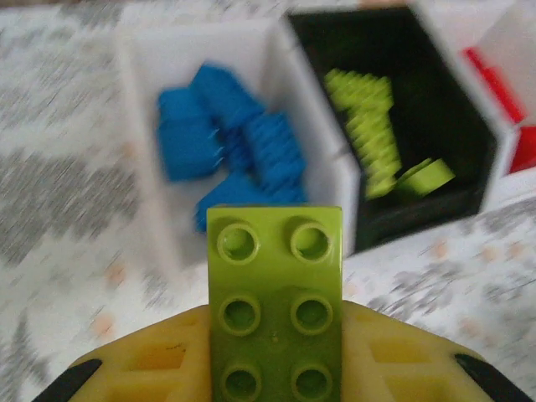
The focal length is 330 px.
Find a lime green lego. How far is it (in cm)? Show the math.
Location: (276, 284)
Edge pixels: (209, 304), (341, 304)
Size in the image = 341 - 209 = 132 px
Physical size ~ 3.0 cm
Distance = focal length * physical size / size in the image = 330 * 3.0 / 132 = 7.5 cm
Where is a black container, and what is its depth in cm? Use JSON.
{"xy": [436, 121], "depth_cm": 26.8}
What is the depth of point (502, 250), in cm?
28.4
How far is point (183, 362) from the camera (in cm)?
6.3
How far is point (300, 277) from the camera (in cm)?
7.3
